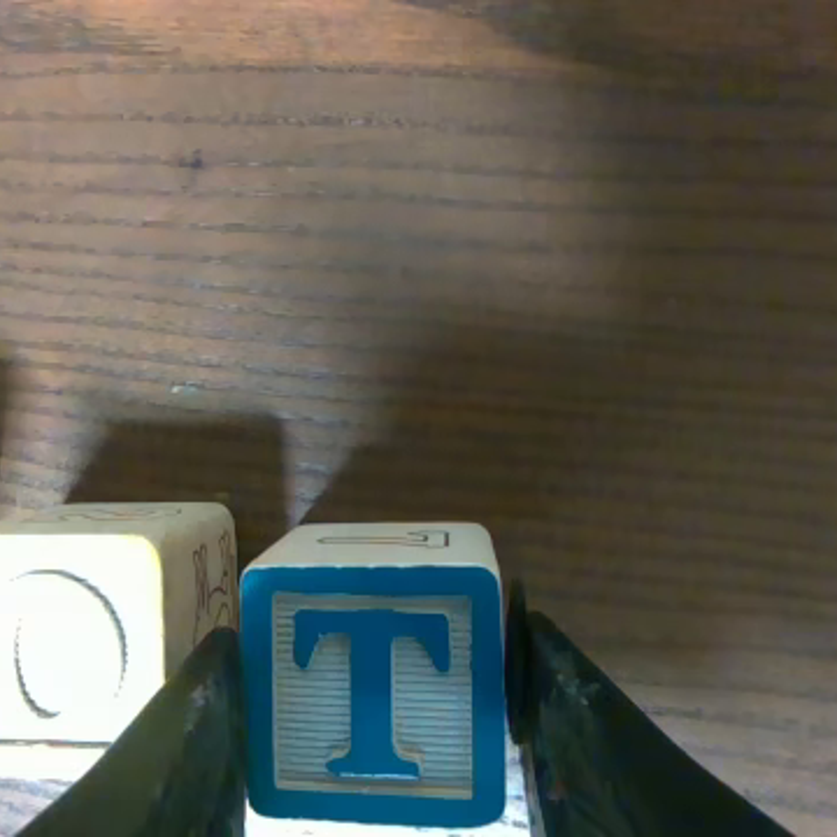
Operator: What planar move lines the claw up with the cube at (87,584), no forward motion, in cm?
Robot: Move the gripper 3.2 cm left and 1.6 cm up.
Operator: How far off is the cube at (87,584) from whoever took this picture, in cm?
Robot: Approximately 8.9 cm.
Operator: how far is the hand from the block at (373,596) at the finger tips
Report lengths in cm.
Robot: Close to 1.7 cm.
